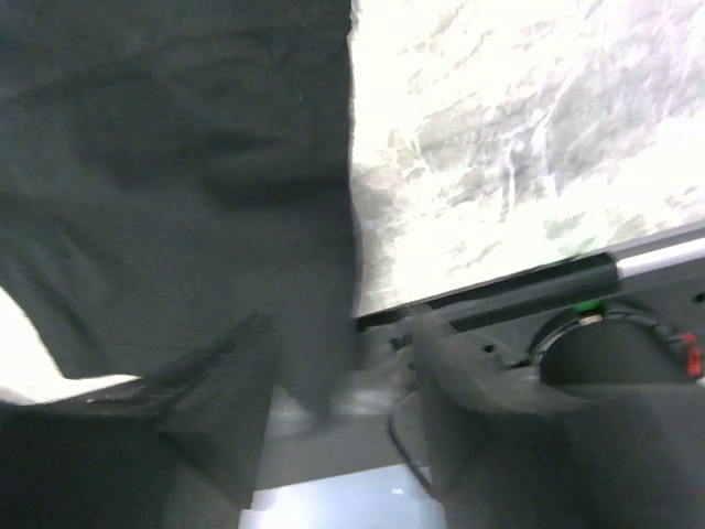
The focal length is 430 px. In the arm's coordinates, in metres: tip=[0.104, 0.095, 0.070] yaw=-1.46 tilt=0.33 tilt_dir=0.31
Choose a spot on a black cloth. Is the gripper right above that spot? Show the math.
Black cloth: pixel (177, 204)
Spot straight below the gripper: (360, 230)
Offset right in the image ≈ -0.085 m
Offset up in the image ≈ 0.011 m
Image right, in the arm's axes = (cos(yaw), sin(yaw)) = (cos(-1.46), sin(-1.46)) = (0.111, -0.994)
Image up, in the arm's axes = (-sin(yaw), cos(yaw)) = (0.994, 0.111)
Move = offset right × image right + offset up × image up = -0.085 × (0.111, -0.994) + 0.011 × (0.994, 0.111) = (0.001, 0.086) m
Target = tip + move = (0.104, 0.095) + (0.001, 0.086) = (0.105, 0.181) m
Length of the move = √(0.001² + 0.086²) = 0.086 m
Lined up (within 0.02 m)? 0.086 ≥ 0.02, so no
